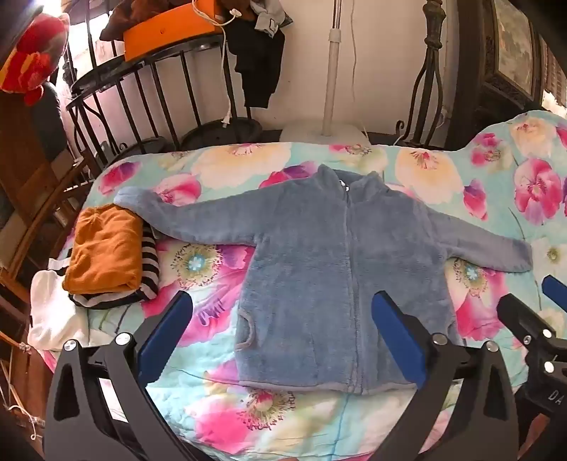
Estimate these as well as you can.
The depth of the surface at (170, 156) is 57.9 centimetres.
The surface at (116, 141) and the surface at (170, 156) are 74.4 centimetres apart.
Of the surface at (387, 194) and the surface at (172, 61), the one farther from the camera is the surface at (172, 61).
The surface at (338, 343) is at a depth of 26.3 centimetres.
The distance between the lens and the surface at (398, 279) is 31.6 centimetres.
